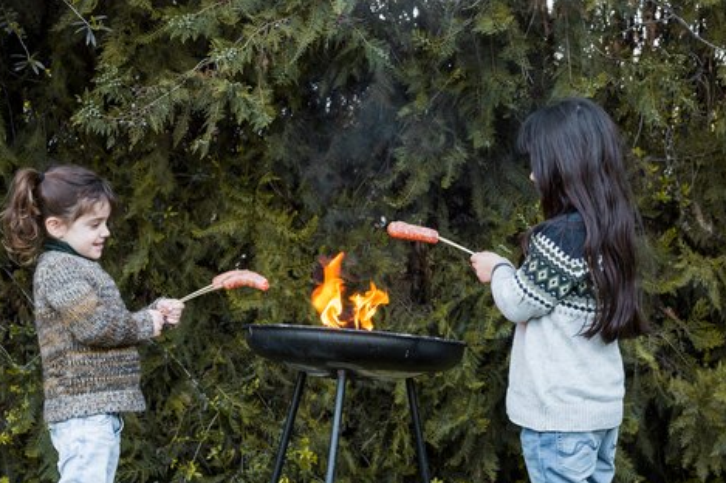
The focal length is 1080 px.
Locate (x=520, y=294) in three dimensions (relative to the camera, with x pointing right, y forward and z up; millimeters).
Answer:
(424, 2914, -144)

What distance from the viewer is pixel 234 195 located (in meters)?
4.52

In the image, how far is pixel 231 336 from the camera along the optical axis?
15.5 feet

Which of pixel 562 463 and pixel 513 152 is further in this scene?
pixel 513 152

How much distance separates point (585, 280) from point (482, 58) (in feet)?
4.89

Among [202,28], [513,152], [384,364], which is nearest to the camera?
[384,364]

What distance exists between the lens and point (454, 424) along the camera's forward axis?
4.40m

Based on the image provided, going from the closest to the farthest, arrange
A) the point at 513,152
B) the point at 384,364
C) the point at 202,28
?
the point at 384,364, the point at 202,28, the point at 513,152

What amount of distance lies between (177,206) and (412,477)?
5.20ft

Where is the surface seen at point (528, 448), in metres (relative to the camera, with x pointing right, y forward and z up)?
(0.46, 2.99, -0.57)

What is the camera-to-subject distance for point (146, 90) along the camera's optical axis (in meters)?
3.84

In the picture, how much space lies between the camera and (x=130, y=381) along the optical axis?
3315mm

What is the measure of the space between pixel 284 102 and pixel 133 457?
5.41 feet

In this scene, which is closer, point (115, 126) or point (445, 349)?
point (445, 349)

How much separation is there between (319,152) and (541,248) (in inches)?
70.6

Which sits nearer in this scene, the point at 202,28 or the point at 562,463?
the point at 562,463

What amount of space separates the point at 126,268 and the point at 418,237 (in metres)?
1.67

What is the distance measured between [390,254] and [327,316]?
144 cm

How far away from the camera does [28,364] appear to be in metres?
4.44

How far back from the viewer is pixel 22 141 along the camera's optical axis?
4.39m

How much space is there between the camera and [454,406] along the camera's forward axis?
4.49 metres

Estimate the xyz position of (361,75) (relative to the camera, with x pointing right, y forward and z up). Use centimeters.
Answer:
(-1, 434, 66)

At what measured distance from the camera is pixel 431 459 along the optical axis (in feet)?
15.8
